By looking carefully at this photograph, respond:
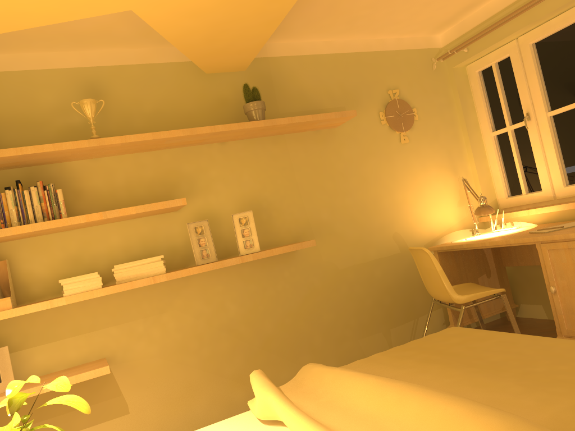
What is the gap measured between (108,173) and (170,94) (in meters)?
0.65

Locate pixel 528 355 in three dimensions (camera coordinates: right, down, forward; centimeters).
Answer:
(87, 51, 181)

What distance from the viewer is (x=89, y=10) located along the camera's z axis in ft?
6.96

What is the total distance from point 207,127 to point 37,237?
45.0 inches

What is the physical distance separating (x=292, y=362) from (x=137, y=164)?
1.63 metres

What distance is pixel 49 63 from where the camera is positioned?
2.95 meters

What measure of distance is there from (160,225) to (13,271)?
839 mm

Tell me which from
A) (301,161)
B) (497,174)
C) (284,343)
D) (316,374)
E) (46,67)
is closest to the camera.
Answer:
(316,374)

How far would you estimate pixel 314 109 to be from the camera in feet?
11.9

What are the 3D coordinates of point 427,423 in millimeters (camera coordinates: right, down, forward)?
(387, 576, 1375)

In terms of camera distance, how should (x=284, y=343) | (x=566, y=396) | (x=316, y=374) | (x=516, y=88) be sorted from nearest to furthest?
(x=566, y=396), (x=316, y=374), (x=284, y=343), (x=516, y=88)

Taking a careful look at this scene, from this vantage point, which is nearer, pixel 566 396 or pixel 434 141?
pixel 566 396

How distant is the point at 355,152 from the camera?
3715 millimetres

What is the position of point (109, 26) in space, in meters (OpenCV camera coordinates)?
(-1.00, -1.06, 2.80)

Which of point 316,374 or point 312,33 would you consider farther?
point 312,33

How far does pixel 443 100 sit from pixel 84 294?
3.12 meters

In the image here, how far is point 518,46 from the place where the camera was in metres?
3.71

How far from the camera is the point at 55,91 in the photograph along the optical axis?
294cm

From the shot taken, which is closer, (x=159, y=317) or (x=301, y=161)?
(x=159, y=317)

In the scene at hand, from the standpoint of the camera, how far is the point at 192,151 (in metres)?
3.23

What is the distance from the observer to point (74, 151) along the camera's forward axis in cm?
272

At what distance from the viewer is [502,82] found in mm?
3906

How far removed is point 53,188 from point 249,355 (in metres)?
1.55
